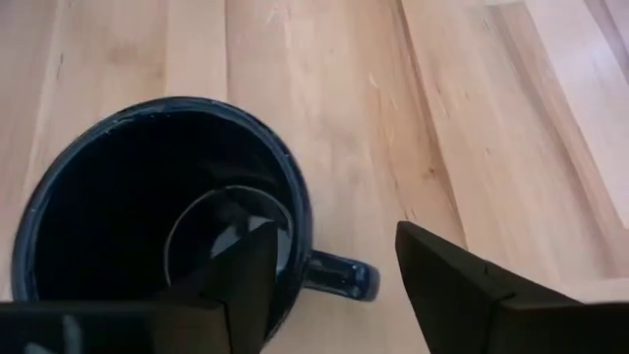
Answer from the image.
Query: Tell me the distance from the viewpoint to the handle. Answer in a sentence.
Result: The handle sits about 12.4 centimeters away.
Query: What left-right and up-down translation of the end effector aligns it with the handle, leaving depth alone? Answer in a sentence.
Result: Shift 0.1 centimeters left and 2.3 centimeters down.
